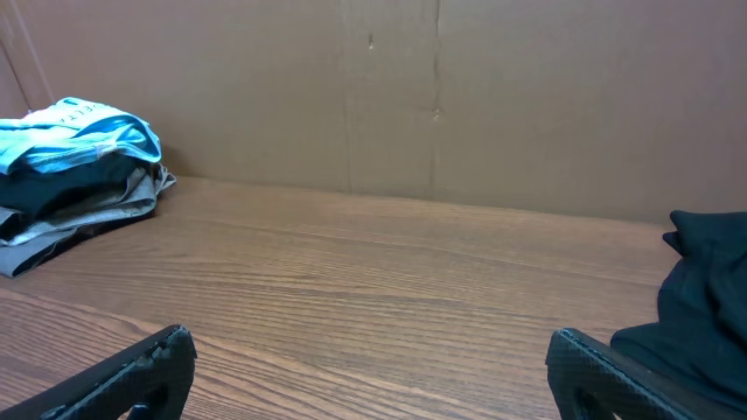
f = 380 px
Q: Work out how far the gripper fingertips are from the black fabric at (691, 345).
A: ~366 millimetres
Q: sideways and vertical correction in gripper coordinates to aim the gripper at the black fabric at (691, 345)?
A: right by 274 millimetres, down by 169 millimetres
